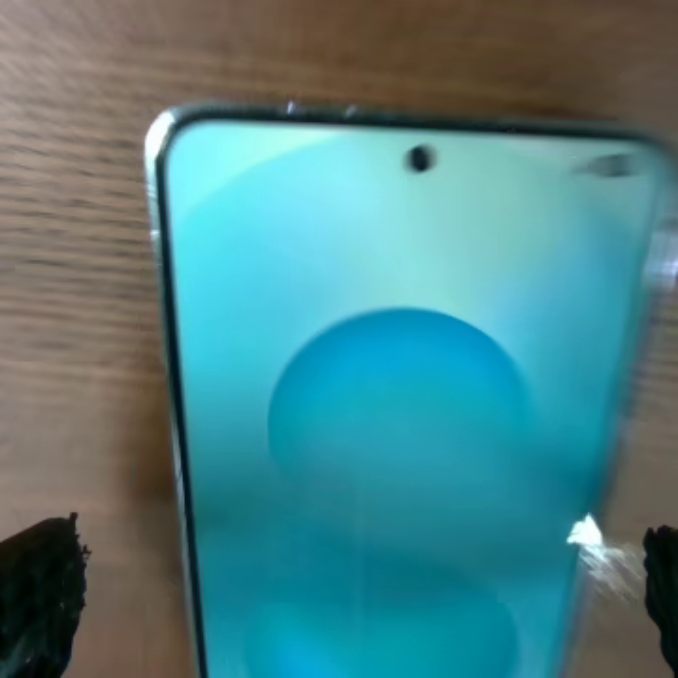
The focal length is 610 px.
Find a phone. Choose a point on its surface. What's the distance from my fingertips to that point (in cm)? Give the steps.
Where the fingertips would meet: at (372, 557), depth ≈ 9.5 cm
Phone: at (417, 264), depth ≈ 8.8 cm
Forward = object depth − fingertip depth = 8.8 − 9.5 = -0.7 cm
Right of the fingertips ≈ 0.7 cm
Down from the fingertips ≈ -4.5 cm
Distance = √(forward² + right² + down²) = √((-0.7)² + 0.7² + (-4.5)²) = 4.6 cm
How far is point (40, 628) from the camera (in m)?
0.09
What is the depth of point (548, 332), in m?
0.09
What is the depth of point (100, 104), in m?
0.09
